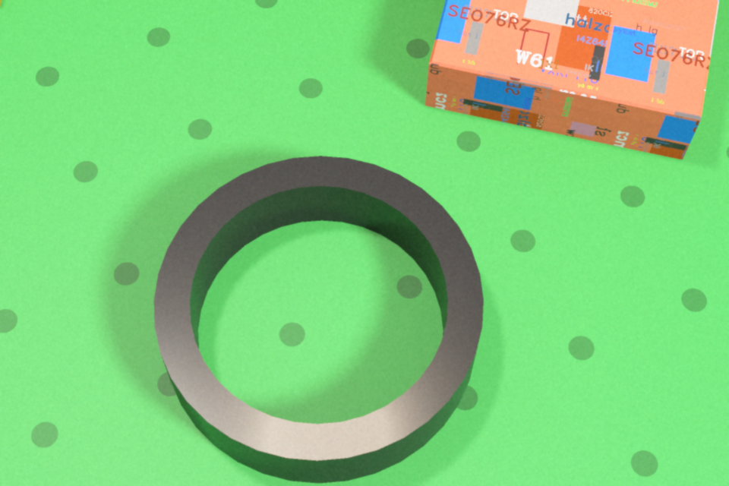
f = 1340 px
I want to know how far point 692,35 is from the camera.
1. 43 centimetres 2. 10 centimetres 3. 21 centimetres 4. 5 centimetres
1.
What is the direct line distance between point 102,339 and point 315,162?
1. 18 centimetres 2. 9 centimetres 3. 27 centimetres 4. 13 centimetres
2.
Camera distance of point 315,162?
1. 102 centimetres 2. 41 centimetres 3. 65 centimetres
2.
